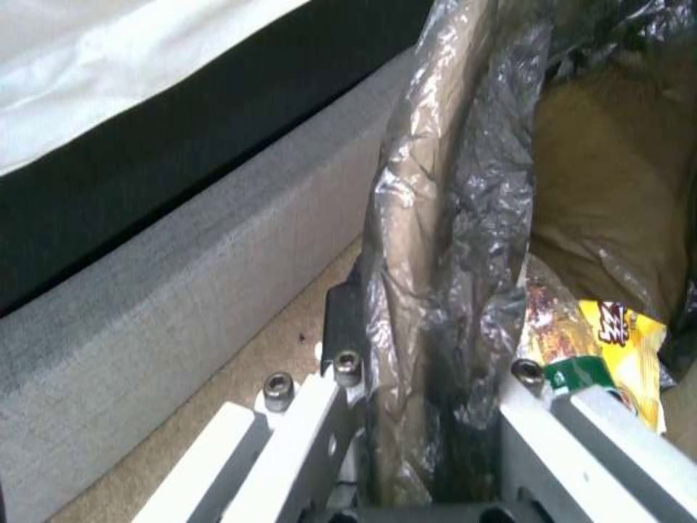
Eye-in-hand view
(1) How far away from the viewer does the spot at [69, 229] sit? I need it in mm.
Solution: 226 mm.
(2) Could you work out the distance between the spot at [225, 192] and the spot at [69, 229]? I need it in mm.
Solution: 130 mm.
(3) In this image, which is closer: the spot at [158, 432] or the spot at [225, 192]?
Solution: The spot at [225, 192].
